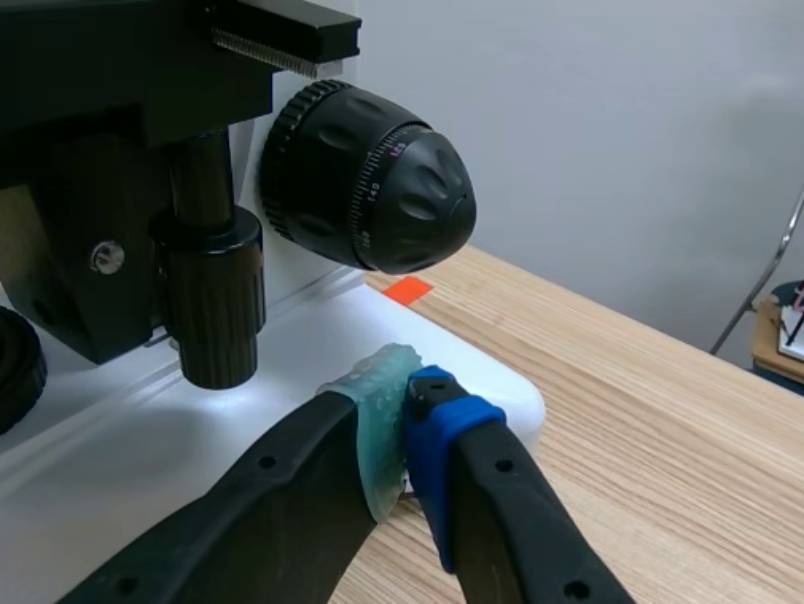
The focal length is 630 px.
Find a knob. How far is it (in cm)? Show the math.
Location: (366, 177)
Edge pixels: (266, 139), (471, 230)
Apparent size = sqrt((471 - 266)**2 + (230 - 139)**2) = 224 px
True size ~ 7.0 cm
Distance = focal length * true size / apparent size = 630 * 7.0 / 224 = 19.7 cm
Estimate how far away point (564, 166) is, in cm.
112.1
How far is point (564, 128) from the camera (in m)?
1.08
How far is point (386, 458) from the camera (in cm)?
12.0
